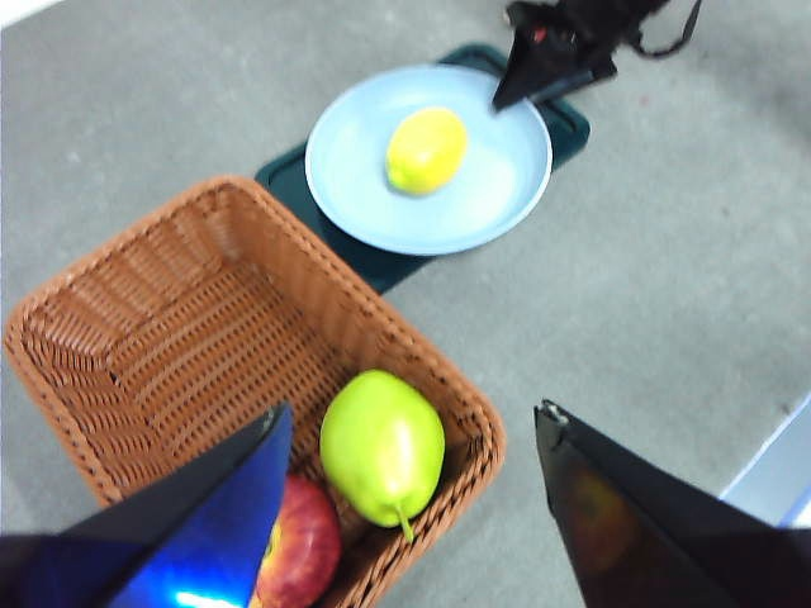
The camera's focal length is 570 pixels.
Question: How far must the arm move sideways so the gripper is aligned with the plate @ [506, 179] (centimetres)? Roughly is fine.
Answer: Right 8 centimetres

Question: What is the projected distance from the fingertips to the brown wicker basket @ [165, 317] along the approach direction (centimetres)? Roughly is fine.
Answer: Roughly 29 centimetres

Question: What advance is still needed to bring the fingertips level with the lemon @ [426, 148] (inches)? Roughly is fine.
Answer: Roughly 13 inches

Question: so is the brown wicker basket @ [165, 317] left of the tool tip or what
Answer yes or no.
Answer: Yes

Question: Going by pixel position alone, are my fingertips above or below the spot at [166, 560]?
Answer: Above

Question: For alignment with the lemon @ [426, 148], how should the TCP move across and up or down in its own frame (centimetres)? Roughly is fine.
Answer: Right 1 centimetre, then up 3 centimetres

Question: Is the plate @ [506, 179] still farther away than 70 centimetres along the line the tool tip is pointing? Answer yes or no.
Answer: No

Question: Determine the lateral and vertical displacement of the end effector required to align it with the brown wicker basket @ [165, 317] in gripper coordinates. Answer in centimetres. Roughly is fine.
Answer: Left 19 centimetres, then down 9 centimetres

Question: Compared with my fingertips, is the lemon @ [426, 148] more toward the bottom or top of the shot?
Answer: Top

